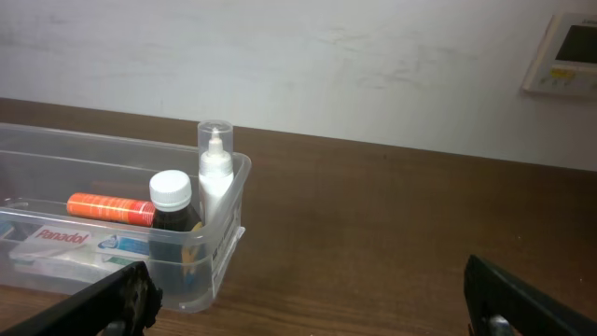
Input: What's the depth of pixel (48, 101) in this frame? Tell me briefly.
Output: Roughly 654mm from the viewpoint.
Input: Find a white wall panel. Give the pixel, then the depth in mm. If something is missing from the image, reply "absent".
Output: (541, 77), 516mm
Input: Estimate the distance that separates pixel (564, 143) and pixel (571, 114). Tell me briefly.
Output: ~57mm
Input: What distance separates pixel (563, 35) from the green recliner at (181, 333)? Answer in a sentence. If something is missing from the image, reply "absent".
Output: absent
